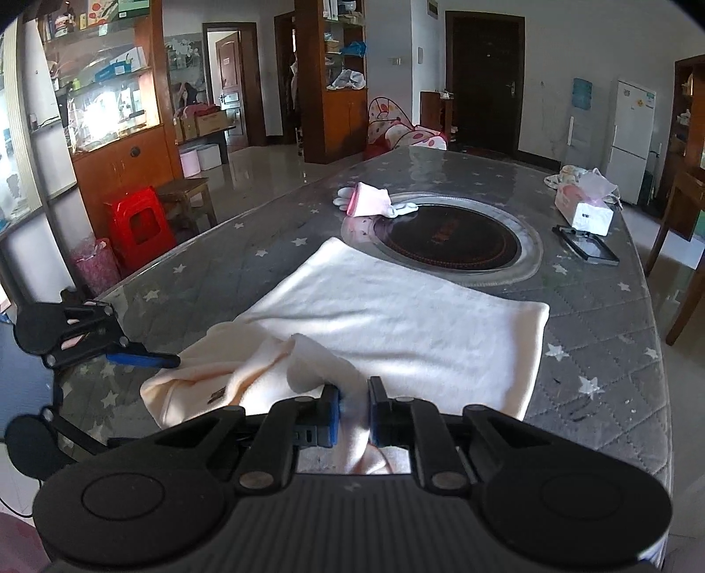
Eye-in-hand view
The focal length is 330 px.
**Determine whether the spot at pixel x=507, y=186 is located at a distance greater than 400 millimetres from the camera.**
yes

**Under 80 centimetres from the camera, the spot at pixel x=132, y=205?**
no

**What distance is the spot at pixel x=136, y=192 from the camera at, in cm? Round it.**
149 centimetres

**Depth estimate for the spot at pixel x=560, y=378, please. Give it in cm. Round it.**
26 centimetres

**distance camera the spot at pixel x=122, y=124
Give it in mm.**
1502 millimetres

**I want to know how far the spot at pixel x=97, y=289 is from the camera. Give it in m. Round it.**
1.34 metres

